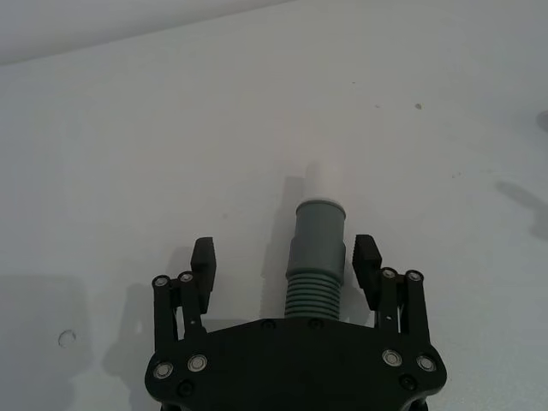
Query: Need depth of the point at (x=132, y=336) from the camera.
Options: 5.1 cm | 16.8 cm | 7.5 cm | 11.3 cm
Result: 16.8 cm
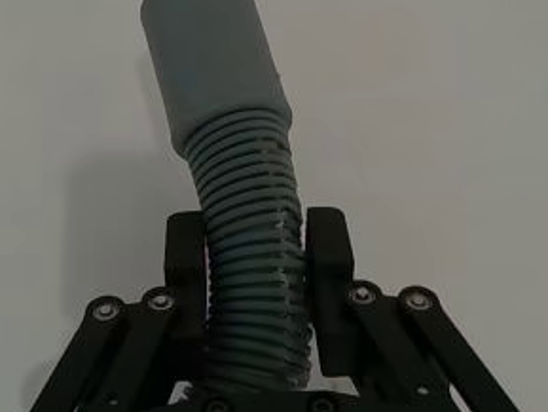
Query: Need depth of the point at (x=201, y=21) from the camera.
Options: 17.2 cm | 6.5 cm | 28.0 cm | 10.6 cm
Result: 17.2 cm
